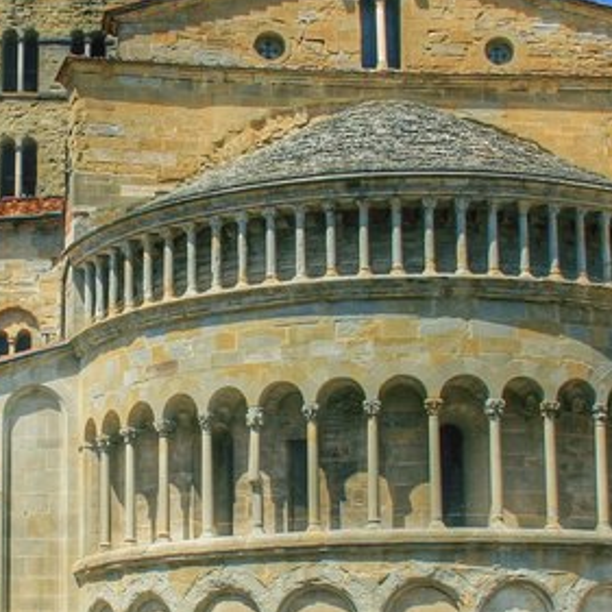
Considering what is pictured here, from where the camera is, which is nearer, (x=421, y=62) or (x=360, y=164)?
(x=360, y=164)

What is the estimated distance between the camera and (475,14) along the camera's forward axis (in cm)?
4086

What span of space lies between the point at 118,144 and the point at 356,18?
5904 mm

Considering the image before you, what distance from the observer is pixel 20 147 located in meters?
63.7

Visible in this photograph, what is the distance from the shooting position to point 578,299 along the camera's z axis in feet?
100

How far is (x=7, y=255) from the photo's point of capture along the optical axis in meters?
49.9

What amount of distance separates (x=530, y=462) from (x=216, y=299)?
18.0 ft

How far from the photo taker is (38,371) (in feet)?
113

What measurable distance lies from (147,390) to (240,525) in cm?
285

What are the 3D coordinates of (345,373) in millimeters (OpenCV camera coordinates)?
(597, 1029, 29914)

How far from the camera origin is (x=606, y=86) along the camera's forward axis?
39.6m

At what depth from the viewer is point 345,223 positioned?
3053cm

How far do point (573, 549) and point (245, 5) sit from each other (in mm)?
15257

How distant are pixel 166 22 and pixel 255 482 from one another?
1289 cm

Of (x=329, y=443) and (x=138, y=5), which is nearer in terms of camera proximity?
(x=329, y=443)

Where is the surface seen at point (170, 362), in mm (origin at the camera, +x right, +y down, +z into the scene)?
(-2150, 902, 31259)

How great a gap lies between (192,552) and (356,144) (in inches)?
284

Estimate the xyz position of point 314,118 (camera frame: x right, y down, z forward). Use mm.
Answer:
(170, -3655, 38679)

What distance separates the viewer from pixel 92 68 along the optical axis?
3797 cm

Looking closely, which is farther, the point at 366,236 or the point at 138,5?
the point at 138,5

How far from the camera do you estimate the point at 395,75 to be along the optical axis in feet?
129
